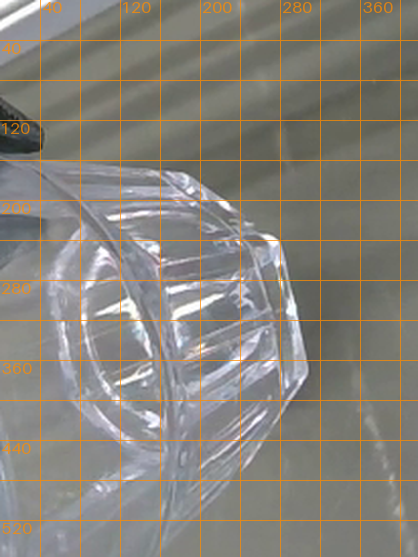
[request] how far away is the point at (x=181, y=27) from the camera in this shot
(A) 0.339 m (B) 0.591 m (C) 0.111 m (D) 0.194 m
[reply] (D)
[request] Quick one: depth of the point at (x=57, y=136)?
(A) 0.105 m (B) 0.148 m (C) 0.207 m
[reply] (C)
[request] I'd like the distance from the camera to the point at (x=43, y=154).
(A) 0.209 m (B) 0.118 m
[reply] (A)
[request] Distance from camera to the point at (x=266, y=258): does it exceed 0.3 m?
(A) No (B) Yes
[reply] (A)
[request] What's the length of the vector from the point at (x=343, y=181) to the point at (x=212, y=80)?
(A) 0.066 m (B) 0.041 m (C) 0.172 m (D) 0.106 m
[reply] (B)
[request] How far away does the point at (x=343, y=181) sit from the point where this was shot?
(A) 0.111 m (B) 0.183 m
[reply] (B)
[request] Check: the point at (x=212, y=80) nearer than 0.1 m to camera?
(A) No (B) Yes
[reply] (A)
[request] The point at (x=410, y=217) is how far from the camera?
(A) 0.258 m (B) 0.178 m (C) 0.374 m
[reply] (B)
